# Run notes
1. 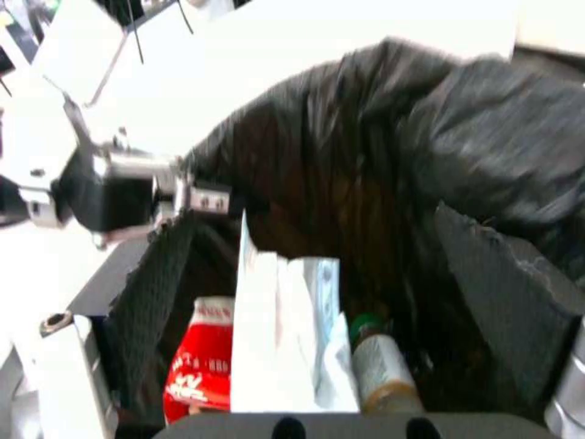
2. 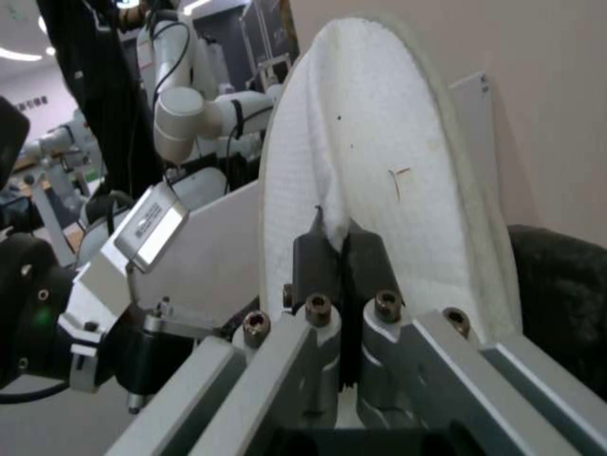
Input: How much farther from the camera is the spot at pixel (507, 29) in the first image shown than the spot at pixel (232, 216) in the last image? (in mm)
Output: 264
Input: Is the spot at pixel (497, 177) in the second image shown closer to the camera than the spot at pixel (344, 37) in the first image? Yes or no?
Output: no
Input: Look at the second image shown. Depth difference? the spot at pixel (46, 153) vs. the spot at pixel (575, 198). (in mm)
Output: 1456
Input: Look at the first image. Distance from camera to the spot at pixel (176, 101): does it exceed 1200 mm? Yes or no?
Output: no
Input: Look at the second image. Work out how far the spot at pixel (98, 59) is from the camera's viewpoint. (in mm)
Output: 1580
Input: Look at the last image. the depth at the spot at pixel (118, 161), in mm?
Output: 1662
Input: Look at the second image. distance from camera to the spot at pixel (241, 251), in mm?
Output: 615
